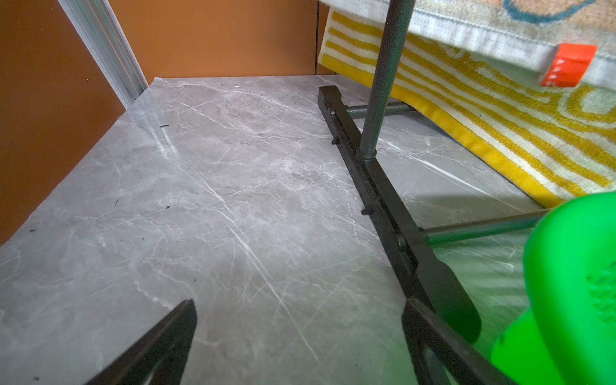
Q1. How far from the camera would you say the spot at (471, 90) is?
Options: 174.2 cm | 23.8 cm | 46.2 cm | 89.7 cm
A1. 23.8 cm

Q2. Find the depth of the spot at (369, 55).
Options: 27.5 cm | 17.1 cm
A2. 27.5 cm

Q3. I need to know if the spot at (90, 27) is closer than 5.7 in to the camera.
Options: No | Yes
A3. No

